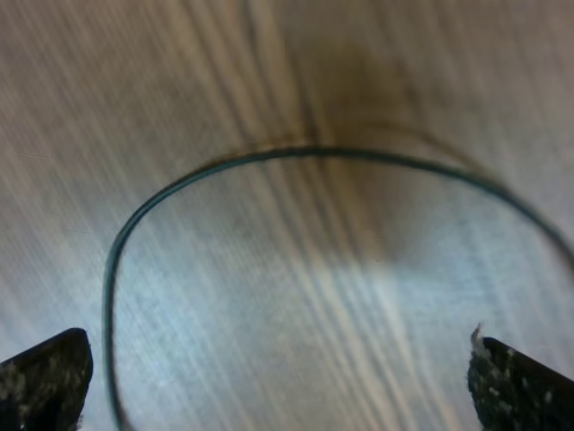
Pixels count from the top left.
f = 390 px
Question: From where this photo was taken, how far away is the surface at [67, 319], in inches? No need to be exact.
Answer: 7

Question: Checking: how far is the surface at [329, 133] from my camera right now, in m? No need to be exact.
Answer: 0.15

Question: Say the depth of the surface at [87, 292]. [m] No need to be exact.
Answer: 0.18

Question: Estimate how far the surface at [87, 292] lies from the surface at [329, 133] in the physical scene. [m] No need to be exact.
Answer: 0.13

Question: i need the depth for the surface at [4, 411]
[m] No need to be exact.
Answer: 0.07

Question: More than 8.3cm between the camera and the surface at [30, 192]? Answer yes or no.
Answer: yes

